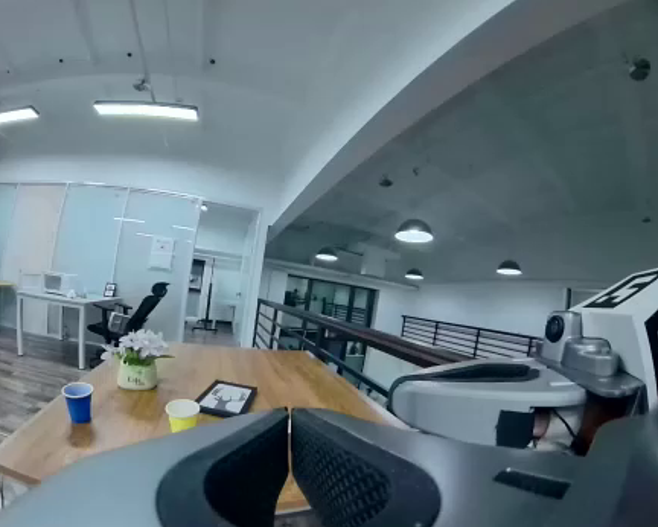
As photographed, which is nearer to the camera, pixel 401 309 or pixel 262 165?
pixel 262 165

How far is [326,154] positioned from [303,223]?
151.69 inches

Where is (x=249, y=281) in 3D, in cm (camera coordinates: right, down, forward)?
(-124.2, 25.7, 343.4)

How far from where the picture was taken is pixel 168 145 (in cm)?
294.5

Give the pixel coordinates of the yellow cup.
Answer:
(182, 413)

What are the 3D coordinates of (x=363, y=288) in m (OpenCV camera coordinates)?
(0.886, 0.632, 5.930)

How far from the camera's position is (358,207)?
482.4 cm

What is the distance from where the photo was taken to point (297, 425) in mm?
87

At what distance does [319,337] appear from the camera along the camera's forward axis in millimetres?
1563

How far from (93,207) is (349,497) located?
4.258 metres

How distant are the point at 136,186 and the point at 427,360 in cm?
402.6

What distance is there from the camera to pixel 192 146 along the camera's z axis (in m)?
3.105

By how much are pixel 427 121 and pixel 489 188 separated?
1654 mm

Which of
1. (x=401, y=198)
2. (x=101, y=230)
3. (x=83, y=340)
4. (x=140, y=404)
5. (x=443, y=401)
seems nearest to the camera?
(x=443, y=401)

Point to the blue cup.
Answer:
(76, 401)

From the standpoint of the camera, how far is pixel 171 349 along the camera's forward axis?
2.908ft

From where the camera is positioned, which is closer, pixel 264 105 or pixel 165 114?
pixel 165 114

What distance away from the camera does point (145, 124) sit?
102.15 inches

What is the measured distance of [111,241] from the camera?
8.084ft
